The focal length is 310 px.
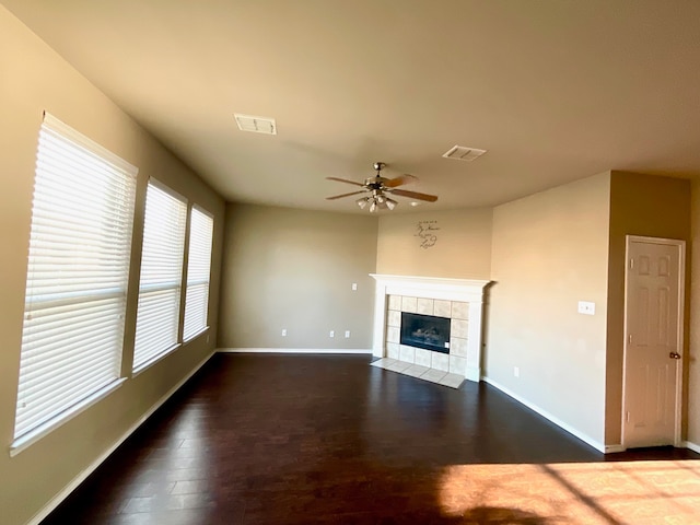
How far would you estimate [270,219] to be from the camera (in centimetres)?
570

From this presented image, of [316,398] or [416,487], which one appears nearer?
[416,487]

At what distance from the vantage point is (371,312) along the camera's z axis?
19.6 ft

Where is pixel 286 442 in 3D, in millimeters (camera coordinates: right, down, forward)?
(-577, 1624, 2758)

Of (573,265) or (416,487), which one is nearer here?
(416,487)

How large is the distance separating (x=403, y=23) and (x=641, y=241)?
10.6 feet

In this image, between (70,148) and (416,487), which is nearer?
(70,148)

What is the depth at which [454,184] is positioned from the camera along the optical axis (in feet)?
12.3

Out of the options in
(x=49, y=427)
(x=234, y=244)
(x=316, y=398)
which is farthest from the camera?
(x=234, y=244)

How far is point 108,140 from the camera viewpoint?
2.21 m

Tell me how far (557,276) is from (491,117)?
2.30m

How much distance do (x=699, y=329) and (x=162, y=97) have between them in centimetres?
520

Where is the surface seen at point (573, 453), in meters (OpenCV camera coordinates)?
(2.07, 1.76, 2.82)

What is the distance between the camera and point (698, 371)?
120 inches

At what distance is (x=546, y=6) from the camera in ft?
4.07

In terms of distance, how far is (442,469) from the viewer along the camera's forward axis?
2471 mm

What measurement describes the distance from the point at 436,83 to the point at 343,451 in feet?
9.44

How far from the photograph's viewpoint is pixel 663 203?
311 cm

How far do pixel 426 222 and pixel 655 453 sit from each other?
12.7 ft

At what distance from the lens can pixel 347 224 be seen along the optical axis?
5926 millimetres

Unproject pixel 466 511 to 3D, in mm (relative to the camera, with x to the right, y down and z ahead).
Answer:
(774, 1654, 2031)

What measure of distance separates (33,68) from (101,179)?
2.42 feet

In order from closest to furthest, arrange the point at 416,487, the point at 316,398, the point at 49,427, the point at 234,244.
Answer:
the point at 49,427 → the point at 416,487 → the point at 316,398 → the point at 234,244
